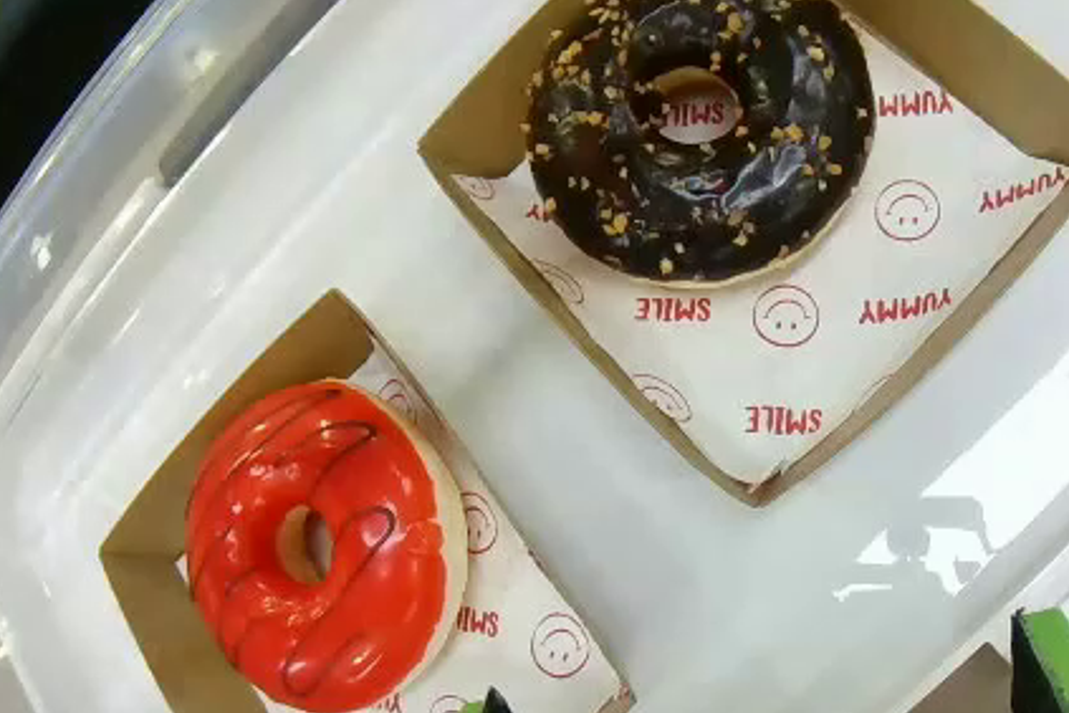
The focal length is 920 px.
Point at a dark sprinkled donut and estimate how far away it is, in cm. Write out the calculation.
Position in the image: (665, 208)
Opposite edges: (529, 120), (873, 120)
Apparent size = 873 - 529 = 344 px
True size ≈ 8.8 cm
Depth = focal length * true size / apparent size = 920 * 8.8 / 344 = 23.5 cm
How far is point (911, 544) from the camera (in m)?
0.23
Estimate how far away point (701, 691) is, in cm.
23.5
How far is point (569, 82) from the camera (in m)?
0.23
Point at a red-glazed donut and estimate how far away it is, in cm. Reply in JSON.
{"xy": [329, 643], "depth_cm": 22.8}
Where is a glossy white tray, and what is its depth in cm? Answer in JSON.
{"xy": [774, 635], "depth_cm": 23.3}
